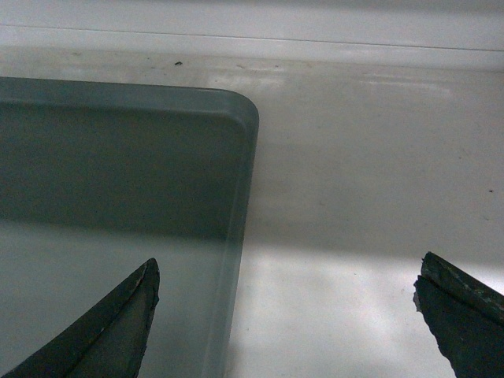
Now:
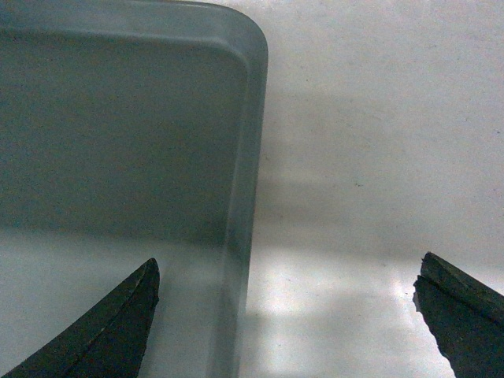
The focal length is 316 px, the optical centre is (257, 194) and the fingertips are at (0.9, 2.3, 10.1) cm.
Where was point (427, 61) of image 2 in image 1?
[374, 125]
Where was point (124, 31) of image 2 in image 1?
[161, 107]
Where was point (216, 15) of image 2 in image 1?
[225, 96]
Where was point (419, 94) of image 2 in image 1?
[367, 145]
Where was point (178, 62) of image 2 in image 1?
[197, 127]
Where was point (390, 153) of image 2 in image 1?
[345, 183]
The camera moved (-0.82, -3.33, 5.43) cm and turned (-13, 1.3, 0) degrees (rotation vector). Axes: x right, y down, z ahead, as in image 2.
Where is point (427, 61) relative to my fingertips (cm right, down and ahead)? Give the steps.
Match in image 1: (374, 125)
Lens distortion: small
With the camera's turn undone = (374, 125) rotated by (13, -1.3, 0) degrees = (375, 45)
Disparity in x = 375 − 427 = -52 px
Pixels from centre = 375 − 257 = 118 px
Depth = (focal length × move right − pixels from centre × move ahead) / disparity = (316 × (-0.82) − 118 × 5.43) / (-52) = (-259.12 − 640.74) / (-52) = -899.86 / (-52) = 17.3 cm
Right of the camera = (x − centre x) × depth / focal length = (427 − 257) × 17.3 / 316 = 9.3 cm
Down from the camera = (y − centre y) × depth / focal length = (61 − 194) × 17.3 / 316 = -7.3 cm
From the fingertips = (right, down, depth) − fingertips = (9.3, -7.3, 17.3) − (0.9, 2.3, 10.1) = (8.4, -9.6, 7.2) cm
Is that point where the fingertips would close? no
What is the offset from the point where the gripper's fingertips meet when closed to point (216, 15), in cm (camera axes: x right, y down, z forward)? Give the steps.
Match in image 1: (225, 96)
Lens distortion: small
With the camera's turn undone = (225, 96) rotated by (13, -1.3, 0) degrees = (214, 9)
Disparity in y = 9 − 15 = -6 px, too small to triangulate
Depth ≈ 15.9 cm
Right of the camera = (x − centre x) × depth / focal length = (216 − 257) × 15.9 / 316 = -2.1 cm
Down from the camera = (y − centre y) × depth / focal length = (15 − 194) × 15.9 / 316 = -9.0 cm
From the fingertips = (right, down, depth) − fingertips = (-2.1, -9.0, 15.9) − (0.9, 2.3, 10.1) = (-3.0, -11.3, 5.8) cm
Is that point where the fingertips would close? no
